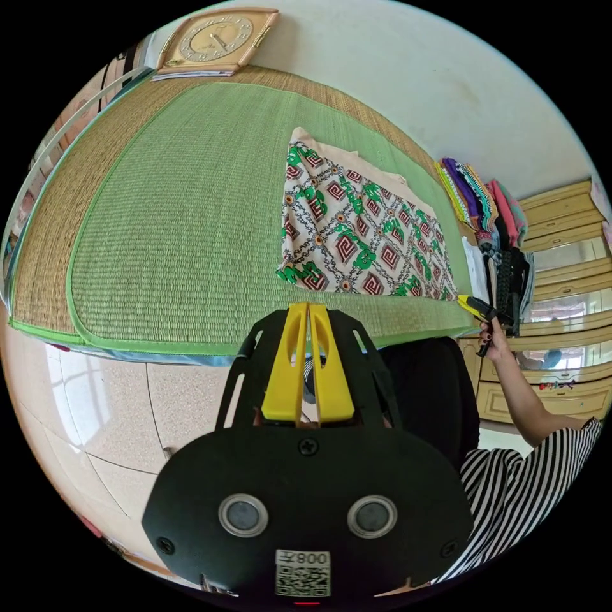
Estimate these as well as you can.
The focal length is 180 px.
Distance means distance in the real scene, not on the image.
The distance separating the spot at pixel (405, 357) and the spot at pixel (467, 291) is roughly 56.4 centimetres.
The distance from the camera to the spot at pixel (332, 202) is 30.9 centimetres.
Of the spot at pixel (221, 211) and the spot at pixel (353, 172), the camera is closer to the spot at pixel (221, 211).
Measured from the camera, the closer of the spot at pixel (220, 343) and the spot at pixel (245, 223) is the spot at pixel (220, 343).
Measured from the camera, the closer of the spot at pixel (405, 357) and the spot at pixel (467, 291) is the spot at pixel (405, 357).
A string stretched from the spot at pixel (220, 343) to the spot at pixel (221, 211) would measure 19.6 centimetres.
